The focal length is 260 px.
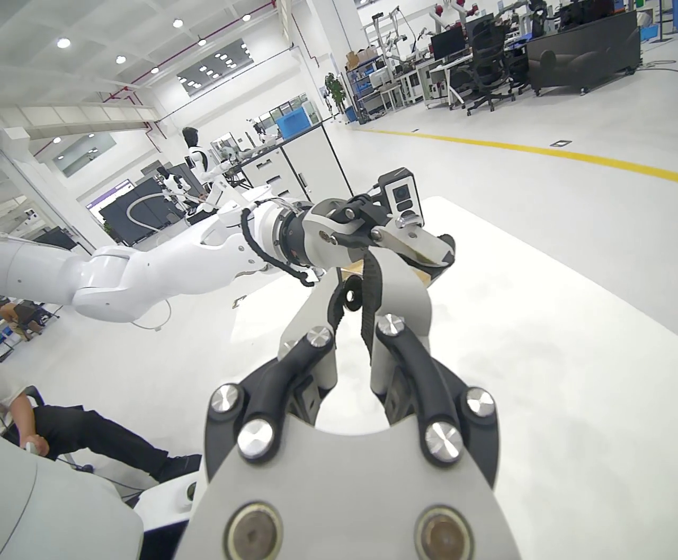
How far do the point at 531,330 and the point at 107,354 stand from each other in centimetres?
411.7

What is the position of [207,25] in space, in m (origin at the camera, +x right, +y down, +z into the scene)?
(-2.939, -5.157, 5.041)

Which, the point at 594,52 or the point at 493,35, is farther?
the point at 493,35

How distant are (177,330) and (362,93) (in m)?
6.06

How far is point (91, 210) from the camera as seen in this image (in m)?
5.13

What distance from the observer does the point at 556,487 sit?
186 millimetres

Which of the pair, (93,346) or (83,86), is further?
(83,86)

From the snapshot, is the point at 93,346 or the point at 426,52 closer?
the point at 93,346

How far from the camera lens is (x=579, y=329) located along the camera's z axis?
0.27 meters

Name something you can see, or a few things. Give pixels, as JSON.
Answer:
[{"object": "key", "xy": [350, 298]}]

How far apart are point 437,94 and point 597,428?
6.19 metres

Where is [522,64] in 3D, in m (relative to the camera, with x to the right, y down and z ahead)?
(2.665, -2.980, 3.558)

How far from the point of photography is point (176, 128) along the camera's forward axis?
5.88 meters

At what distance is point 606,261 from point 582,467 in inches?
53.70

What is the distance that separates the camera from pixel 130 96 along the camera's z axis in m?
5.46

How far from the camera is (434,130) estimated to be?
13.675 feet

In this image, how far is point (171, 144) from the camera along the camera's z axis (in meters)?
5.97

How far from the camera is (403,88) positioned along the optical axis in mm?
5883
